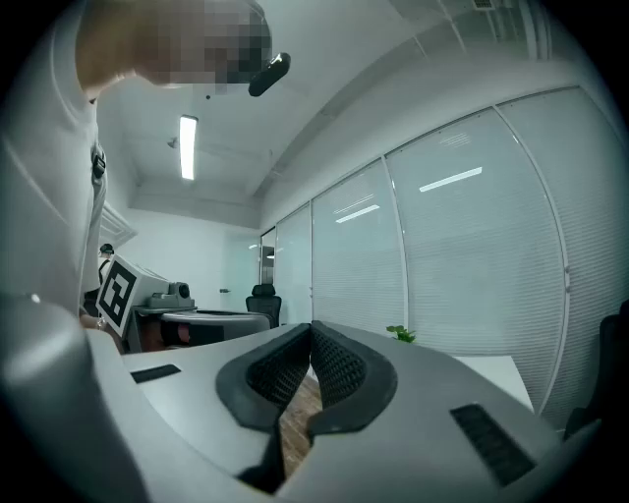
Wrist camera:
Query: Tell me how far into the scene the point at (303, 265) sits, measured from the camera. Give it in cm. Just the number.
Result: 197.8
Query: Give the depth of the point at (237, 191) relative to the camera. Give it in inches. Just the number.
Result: 131.8
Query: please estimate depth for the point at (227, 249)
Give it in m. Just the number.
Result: 2.971
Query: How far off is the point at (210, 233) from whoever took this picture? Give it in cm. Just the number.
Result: 282.1
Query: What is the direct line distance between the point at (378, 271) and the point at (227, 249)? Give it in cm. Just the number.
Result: 302.5
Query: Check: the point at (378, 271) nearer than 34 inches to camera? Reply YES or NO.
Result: NO.
